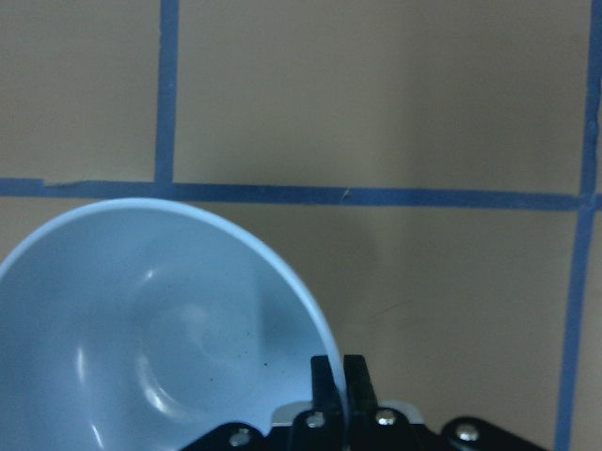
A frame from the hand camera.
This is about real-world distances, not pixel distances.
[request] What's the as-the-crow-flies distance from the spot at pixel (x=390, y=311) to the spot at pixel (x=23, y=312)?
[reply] 7.0 inches
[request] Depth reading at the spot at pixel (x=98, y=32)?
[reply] 9.1 inches
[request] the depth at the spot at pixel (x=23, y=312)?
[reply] 6.1 inches
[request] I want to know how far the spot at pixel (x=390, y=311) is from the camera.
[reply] 9.8 inches
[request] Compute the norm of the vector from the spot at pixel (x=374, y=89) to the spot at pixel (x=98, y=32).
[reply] 6.0 inches
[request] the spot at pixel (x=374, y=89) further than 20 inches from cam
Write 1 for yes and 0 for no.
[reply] 0
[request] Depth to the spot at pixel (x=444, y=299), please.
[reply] 9.8 inches
